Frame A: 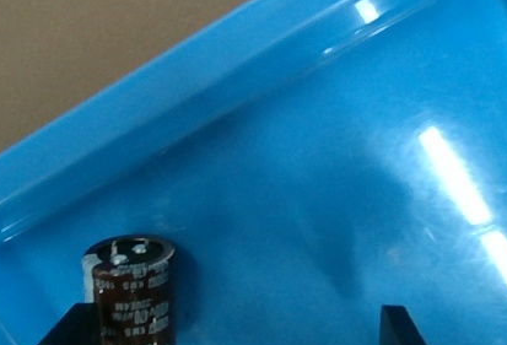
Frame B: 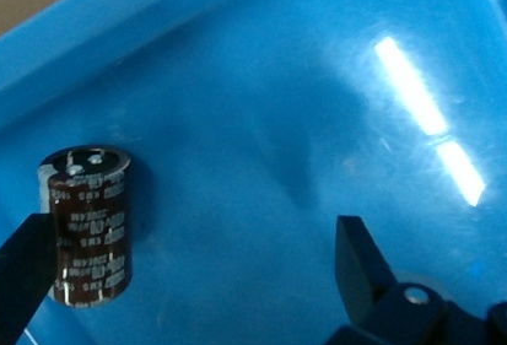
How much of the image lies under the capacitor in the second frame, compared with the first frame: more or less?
More
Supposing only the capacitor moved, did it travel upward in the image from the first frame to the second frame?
Yes
